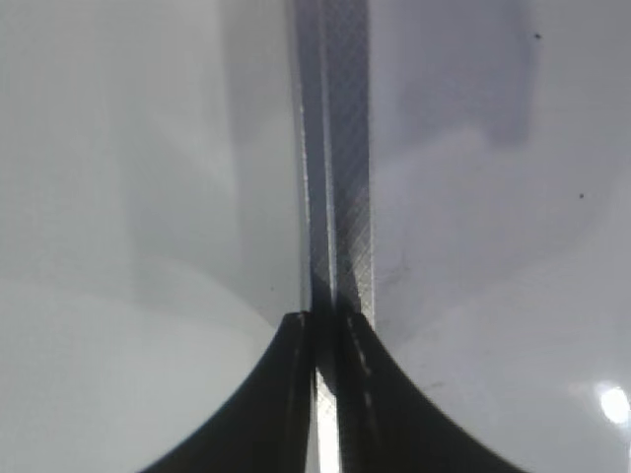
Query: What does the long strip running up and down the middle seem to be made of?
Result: Shiny metal or plastic
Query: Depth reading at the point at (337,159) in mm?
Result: 115 millimeters
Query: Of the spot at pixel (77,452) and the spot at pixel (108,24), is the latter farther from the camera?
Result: Nope
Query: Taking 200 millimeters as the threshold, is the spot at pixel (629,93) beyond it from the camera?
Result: Nope
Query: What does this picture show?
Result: A close-up of dark gripper fingertips at a strip running up and down a pale, smooth surface.
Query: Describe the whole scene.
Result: A long, narrow strip with a shiny, textured look runs from the top of the view to the bottom, over a pale greyish surface. Dark, blurry gripper fingers come in from the bottom and meet at the strip. Soft shadows and a few small dark specks show on the surface, and there is a bright glare spot at the lower right.
